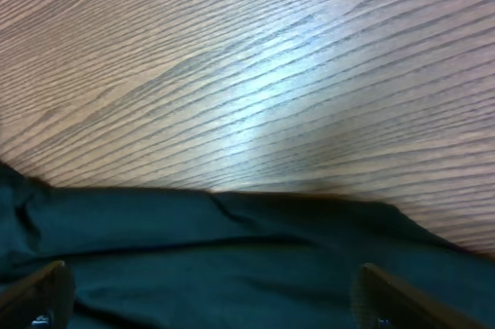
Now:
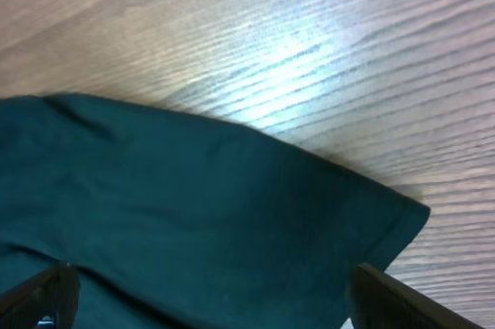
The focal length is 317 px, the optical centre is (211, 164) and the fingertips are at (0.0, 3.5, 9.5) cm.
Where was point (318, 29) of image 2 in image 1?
out of view
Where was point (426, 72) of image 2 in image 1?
[420, 38]
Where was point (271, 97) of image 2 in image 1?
[266, 70]
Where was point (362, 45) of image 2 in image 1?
[356, 13]
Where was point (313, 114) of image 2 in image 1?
[308, 85]
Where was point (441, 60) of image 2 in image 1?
[436, 25]
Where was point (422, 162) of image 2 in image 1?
[417, 128]
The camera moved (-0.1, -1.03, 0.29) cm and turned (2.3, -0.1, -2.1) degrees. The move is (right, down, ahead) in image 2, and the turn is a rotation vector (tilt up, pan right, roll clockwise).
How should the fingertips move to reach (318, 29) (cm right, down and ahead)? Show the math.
Same point in image 1: out of view, so can't triangulate
Estimated depth ~ 24.8 cm
Right of the camera = (x - centre x) * depth / focal length = (318 - 211) * 24.8 / 317 = 8.4 cm
Down from the camera = (y - centre y) * depth / focal length = (29 - 164) * 24.8 / 317 = -10.6 cm
From the fingertips = (right, down, depth) - fingertips = (8.4, -10.6, 24.8) - (0.0, 3.5, 9.5) = (8.4, -14.1, 15.3) cm
Between the fingers? no
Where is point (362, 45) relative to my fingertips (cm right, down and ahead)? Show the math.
Same point in image 1: (356, 13)
Lens distortion: small
Corrected for the turn = (356, 13) rotated by (-2.3, 0.1, 2.1) degrees = (359, 33)
Parallax in y = 33 - 45 = -12 px
Pixels from centre = 33 - 164 = -131 px
Depth = (focal length * move down - pixels from centre * move ahead) / parallax = (317 * (-1.03) - (-131) * 0.29) / (-12) = (-326.51 - (-37.99)) / (-12) = -288.52 / (-12) = 24.0 cm
Right of the camera = (x - centre x) * depth / focal length = (362 - 211) * 24.0 / 317 = 11.4 cm
Down from the camera = (y - centre y) * depth / focal length = (45 - 164) * 24.0 / 317 = -9.0 cm
From the fingertips = (right, down, depth) - fingertips = (11.4, -9.0, 24.0) - (0.0, 3.5, 9.5) = (11.4, -12.5, 14.5) cm
Between the fingers? no
